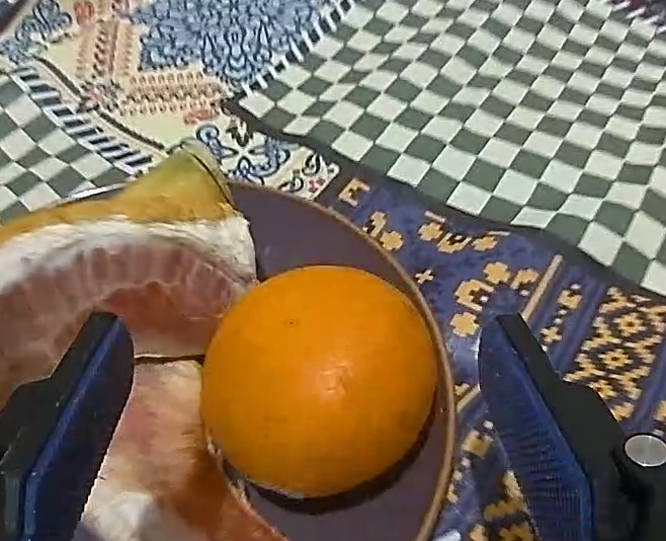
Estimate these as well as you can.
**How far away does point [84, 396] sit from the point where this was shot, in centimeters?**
9.2 centimeters

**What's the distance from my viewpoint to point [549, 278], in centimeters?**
21.9 centimeters

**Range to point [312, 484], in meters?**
0.153 meters

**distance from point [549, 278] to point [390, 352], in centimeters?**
9.4 centimeters

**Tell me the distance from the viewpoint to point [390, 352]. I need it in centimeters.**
15.2 centimeters

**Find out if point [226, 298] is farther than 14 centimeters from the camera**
Yes

